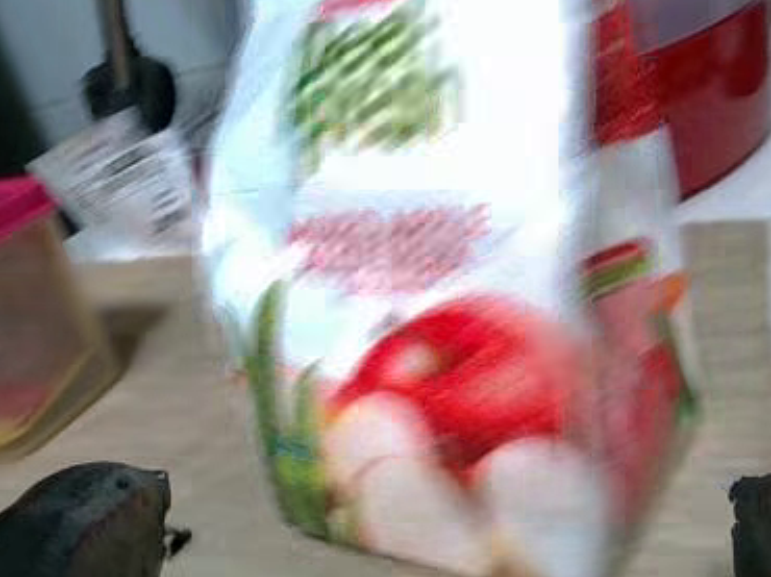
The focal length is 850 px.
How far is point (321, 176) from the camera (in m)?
0.147
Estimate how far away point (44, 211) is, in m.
0.252
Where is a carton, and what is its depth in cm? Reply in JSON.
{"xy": [453, 278], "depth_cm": 13.6}
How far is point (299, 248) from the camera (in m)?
0.150
